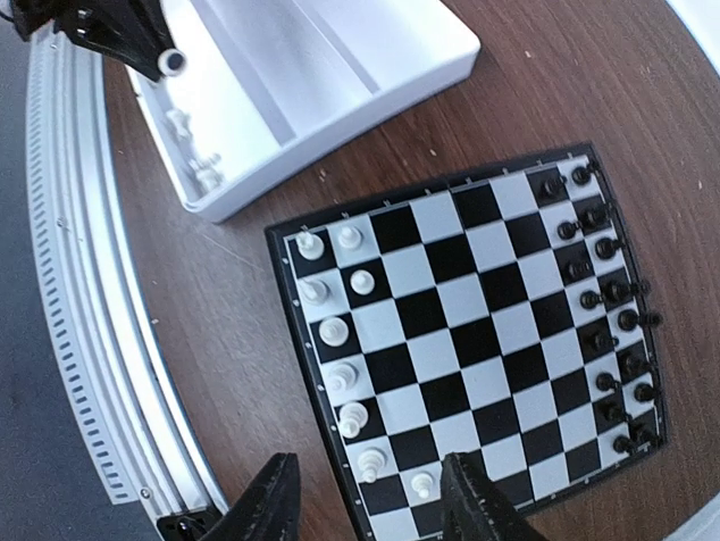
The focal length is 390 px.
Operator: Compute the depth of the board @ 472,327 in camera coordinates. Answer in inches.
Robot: 10.4 in
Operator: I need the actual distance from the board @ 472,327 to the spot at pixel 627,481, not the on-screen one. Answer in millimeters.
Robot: 223 mm
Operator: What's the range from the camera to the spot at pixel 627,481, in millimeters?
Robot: 256 mm
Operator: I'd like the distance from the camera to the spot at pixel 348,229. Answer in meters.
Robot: 0.274 m
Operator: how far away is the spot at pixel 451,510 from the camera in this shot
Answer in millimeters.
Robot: 81 mm
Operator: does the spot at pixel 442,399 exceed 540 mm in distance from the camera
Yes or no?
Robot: No
